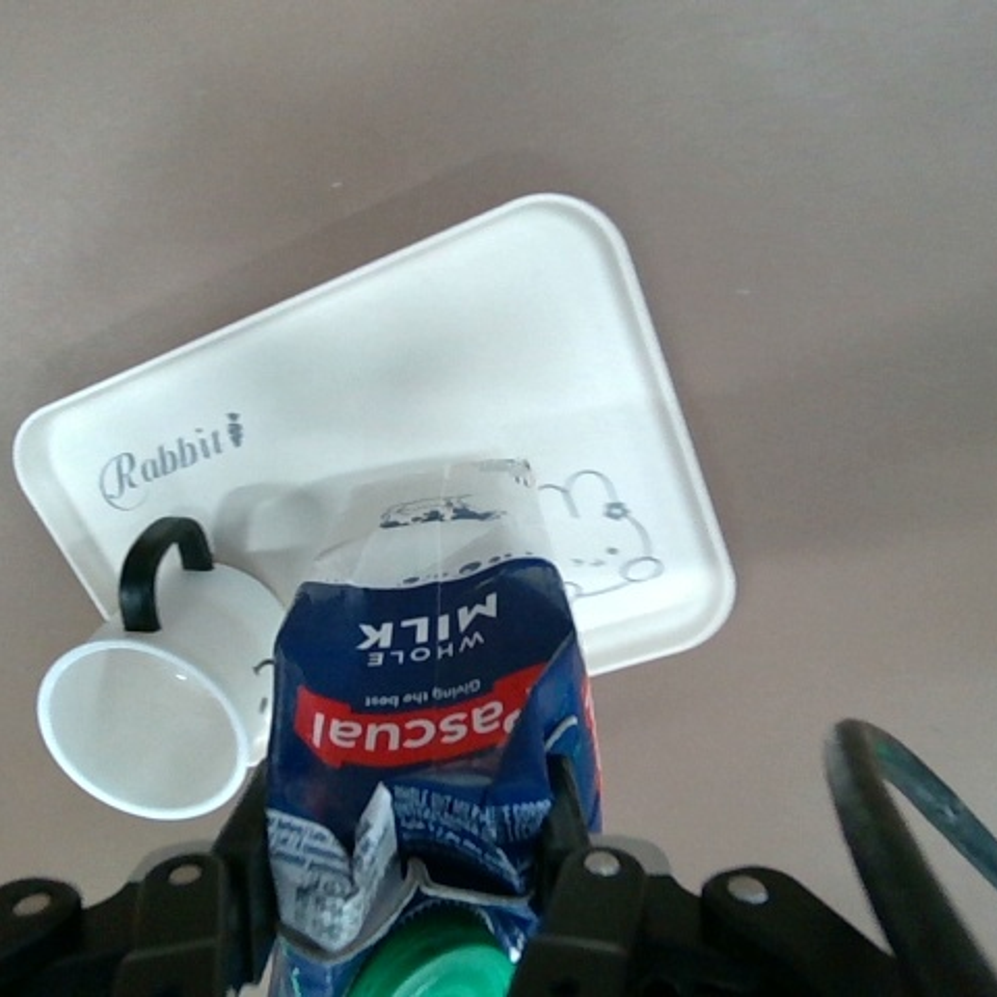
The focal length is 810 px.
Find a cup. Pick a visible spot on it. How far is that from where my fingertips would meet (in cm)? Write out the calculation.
Where the fingertips would meet: at (412, 794), depth ≈ 16.4 cm
Cup: at (154, 715), depth ≈ 38.0 cm
Forward = object depth − fingertip depth = 38.0 − 16.4 = 21.6 cm
Right of the fingertips ≈ -13.7 cm
Down from the fingertips ≈ 4.2 cm
Straight-line distance = √(forward² + right² + down²) = √(21.6² + (-13.7)² + 4.2²) = 25.9 cm
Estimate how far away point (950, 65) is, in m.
0.293
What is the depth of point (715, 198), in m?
0.319
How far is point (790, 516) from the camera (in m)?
0.367
